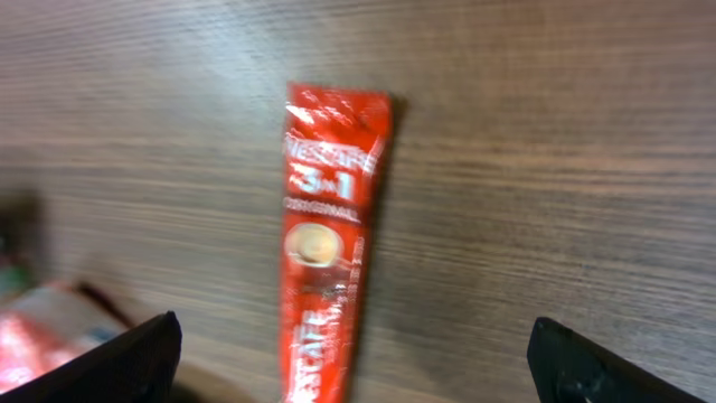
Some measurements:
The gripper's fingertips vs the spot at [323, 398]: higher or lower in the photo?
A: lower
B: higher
B

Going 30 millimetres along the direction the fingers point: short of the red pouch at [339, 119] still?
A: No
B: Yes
B

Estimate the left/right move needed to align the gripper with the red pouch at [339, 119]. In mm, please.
Left: 5 millimetres.

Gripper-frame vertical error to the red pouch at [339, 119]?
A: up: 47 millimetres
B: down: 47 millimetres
A

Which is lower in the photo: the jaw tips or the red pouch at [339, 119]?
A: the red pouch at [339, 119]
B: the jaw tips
B

